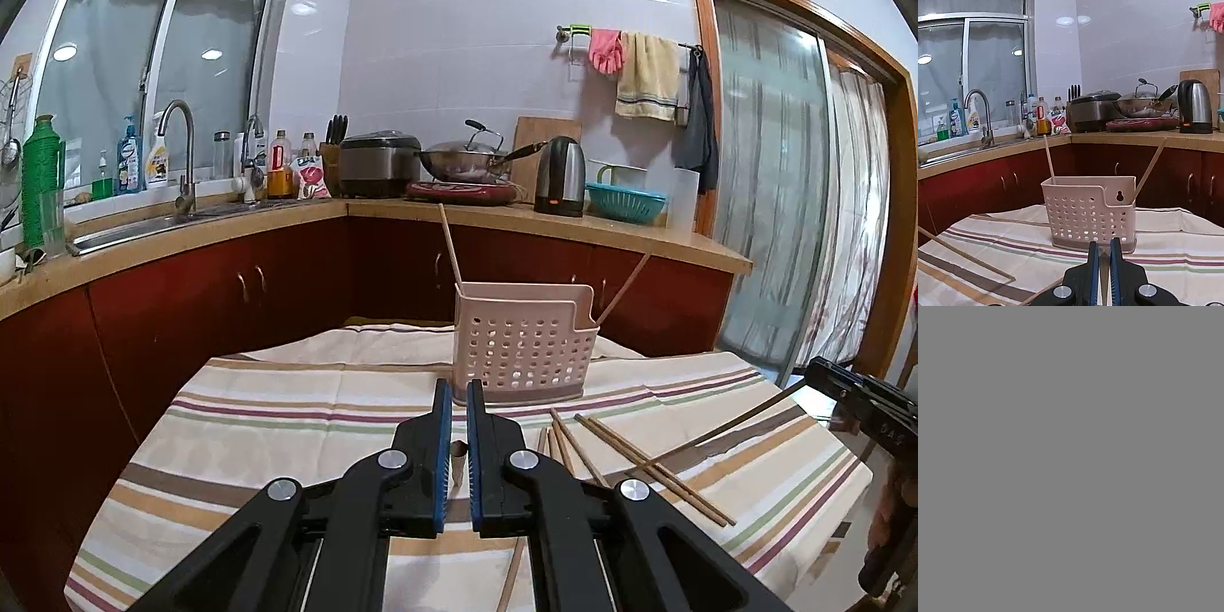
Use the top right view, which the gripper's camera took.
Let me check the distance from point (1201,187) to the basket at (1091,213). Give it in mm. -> 453 millimeters.
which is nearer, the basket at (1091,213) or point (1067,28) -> The basket at (1091,213).
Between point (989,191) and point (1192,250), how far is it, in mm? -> 844 millimeters.
